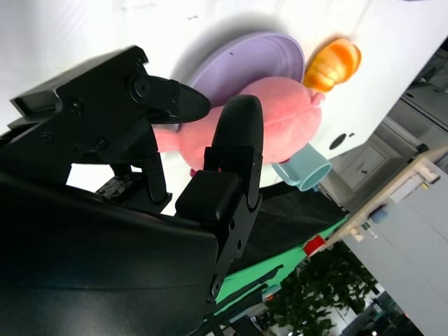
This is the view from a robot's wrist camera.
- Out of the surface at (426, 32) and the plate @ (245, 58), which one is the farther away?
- The surface at (426, 32)
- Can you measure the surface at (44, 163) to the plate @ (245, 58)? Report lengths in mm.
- 304 mm
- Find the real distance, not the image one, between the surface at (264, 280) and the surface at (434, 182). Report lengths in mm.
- 1639 mm
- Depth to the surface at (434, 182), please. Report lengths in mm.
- 2001 mm
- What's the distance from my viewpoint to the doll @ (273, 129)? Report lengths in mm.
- 310 mm
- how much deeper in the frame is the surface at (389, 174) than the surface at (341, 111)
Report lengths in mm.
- 1348 mm
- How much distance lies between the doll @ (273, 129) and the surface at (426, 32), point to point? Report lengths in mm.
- 497 mm
